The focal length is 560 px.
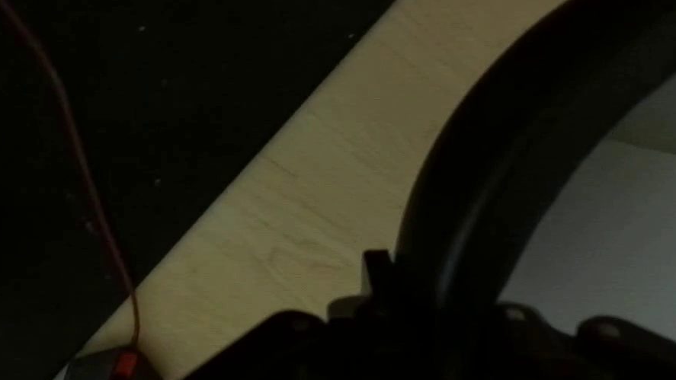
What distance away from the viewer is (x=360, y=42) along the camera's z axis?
36.6cm

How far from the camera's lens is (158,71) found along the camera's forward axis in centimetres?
33.6

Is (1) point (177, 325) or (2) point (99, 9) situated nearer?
(2) point (99, 9)

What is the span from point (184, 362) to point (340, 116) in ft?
0.67

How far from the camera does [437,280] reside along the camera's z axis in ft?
0.42

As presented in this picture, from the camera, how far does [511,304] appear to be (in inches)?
5.21

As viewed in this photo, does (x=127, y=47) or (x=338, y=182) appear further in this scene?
(x=338, y=182)

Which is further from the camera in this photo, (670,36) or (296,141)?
(296,141)

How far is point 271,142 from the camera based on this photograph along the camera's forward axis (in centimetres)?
36.6

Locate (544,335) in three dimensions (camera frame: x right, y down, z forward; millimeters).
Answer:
(44, 31, 119)

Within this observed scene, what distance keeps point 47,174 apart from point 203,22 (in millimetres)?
131

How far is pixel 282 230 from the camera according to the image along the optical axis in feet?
1.25

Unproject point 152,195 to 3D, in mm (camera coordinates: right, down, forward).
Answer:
(-118, 4, 353)

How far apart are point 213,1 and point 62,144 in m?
0.12

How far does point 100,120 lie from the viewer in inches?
13.14

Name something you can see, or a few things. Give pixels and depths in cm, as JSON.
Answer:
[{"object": "headband", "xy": [494, 163], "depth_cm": 12.0}]

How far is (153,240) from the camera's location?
36.0 centimetres

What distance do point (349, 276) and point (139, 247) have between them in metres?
0.15
